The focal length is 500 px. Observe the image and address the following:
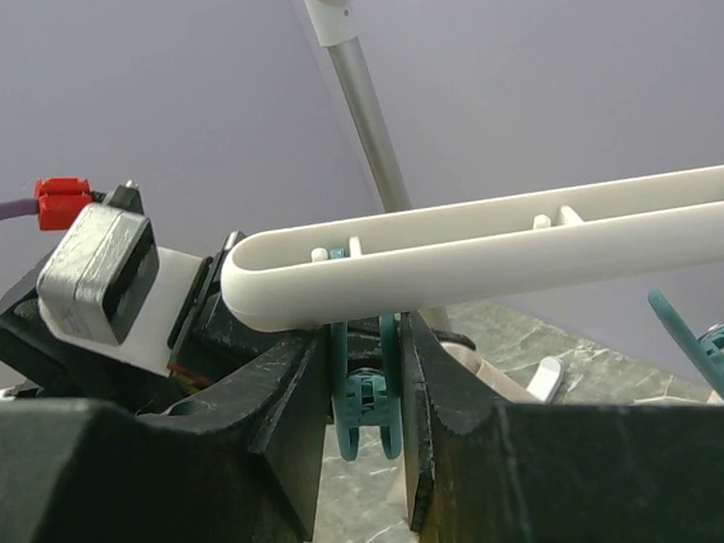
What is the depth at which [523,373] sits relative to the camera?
2.270 ft

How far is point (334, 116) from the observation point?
2.832ft

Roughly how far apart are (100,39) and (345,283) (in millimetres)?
686

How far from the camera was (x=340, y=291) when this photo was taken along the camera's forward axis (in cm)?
11.2

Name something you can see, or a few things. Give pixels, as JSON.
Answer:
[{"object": "hanger bar", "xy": [501, 253]}]

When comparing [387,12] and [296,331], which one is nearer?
[296,331]

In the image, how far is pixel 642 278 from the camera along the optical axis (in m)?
0.56

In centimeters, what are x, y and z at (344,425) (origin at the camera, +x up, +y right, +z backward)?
(-4.2, -0.5, -13.7)

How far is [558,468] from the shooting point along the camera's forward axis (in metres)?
0.03

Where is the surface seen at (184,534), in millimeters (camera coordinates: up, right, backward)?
(-27, -18, -52)

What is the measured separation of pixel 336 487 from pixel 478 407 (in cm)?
64.6

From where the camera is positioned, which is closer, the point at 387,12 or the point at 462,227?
the point at 462,227

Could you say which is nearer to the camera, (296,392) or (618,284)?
(296,392)

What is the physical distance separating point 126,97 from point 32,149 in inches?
5.18

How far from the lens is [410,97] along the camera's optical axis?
2.260ft

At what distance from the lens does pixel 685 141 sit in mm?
428

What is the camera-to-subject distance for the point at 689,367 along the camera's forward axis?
0.58 meters

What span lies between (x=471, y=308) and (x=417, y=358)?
75.2 centimetres
